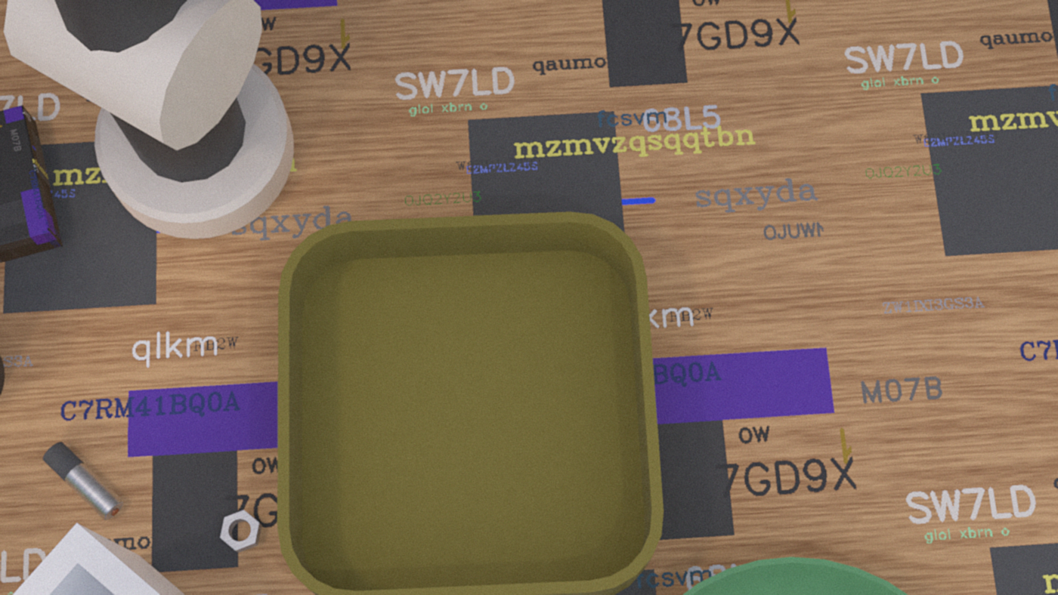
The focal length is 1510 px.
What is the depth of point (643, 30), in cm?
92.4
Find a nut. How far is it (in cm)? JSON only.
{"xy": [230, 525], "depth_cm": 82.8}
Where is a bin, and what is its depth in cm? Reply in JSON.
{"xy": [467, 408], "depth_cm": 85.3}
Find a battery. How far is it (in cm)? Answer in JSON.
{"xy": [83, 480], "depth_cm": 82.9}
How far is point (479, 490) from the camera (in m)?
0.839
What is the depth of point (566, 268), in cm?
87.7
